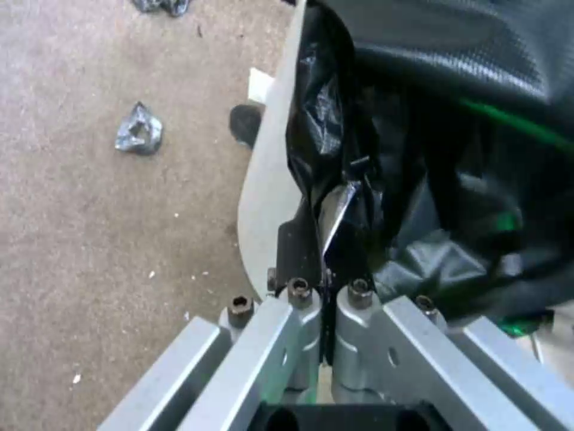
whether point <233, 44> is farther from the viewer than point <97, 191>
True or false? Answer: True
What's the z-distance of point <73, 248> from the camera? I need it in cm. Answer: 31.3 cm
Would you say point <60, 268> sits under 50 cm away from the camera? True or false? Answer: True
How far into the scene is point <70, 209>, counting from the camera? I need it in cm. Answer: 32.3 cm
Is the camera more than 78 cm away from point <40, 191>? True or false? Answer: False
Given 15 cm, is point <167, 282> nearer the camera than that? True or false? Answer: False
